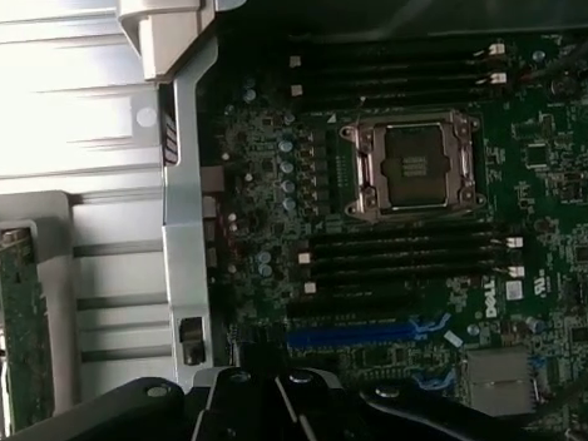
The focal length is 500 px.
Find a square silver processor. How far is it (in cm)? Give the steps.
Location: (415, 157)
Edges: (357, 169), (471, 162)
Span in pixels = √((471 − 357)² + (169 − 162)²) = 114 px
Actual span ≈ 8.3 cm
Distance from the camera = focal length × actual span ÷ span in pixels = 500 × 8.3 ÷ 114 = 36.4 cm
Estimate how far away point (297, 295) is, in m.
0.35
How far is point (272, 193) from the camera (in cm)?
35.3
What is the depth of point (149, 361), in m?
0.37
